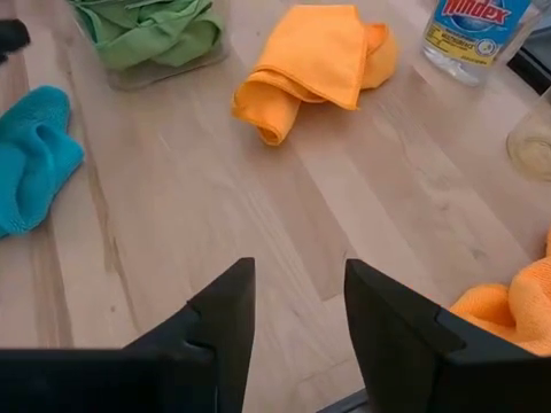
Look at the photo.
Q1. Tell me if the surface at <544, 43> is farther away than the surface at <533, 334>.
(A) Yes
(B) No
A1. (A)

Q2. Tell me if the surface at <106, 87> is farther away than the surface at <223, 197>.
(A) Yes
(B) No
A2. (A)

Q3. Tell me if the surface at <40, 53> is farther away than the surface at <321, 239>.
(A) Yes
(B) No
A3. (A)

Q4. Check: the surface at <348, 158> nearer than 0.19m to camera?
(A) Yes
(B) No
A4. (B)

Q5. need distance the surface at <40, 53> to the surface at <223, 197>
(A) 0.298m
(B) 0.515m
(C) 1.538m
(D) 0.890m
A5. (A)

